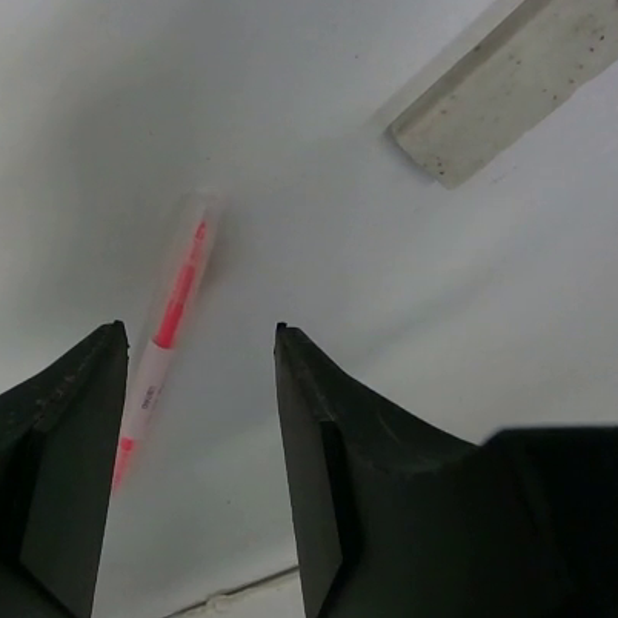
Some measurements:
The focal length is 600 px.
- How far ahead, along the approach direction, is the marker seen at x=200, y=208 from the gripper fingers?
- 37mm
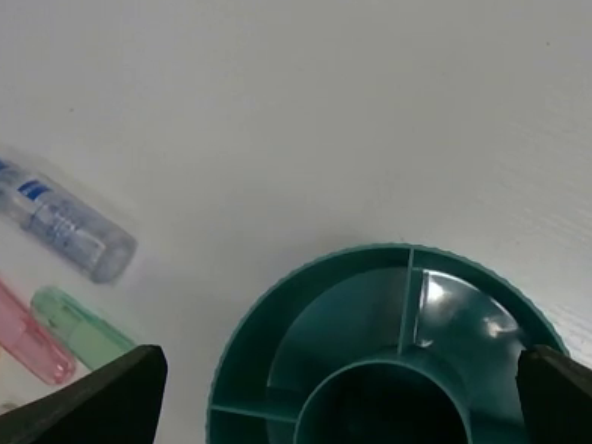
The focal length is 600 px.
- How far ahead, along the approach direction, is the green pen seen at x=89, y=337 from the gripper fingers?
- 119mm
